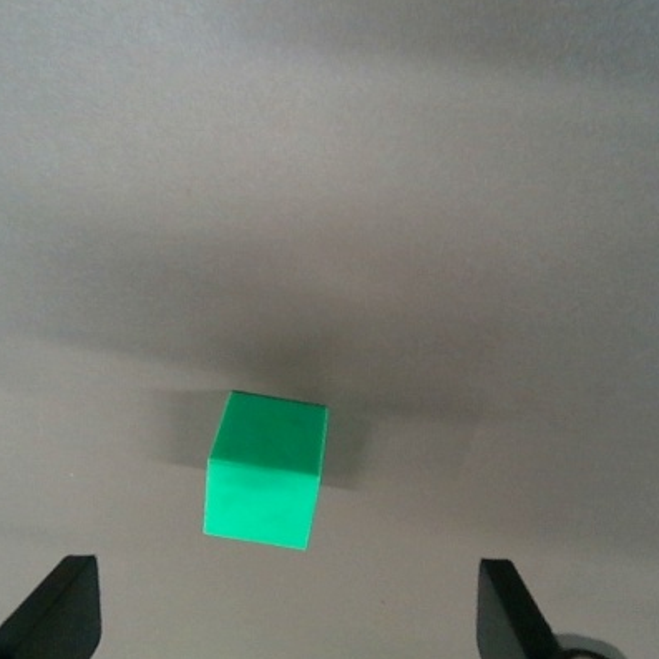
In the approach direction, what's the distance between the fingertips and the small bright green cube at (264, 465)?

~3.6 centimetres

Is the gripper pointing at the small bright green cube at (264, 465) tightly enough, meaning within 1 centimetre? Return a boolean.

false

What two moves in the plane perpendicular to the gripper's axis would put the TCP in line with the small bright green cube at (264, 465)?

1.0 centimetres to the left; 2.5 centimetres up

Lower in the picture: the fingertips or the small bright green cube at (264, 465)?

the fingertips

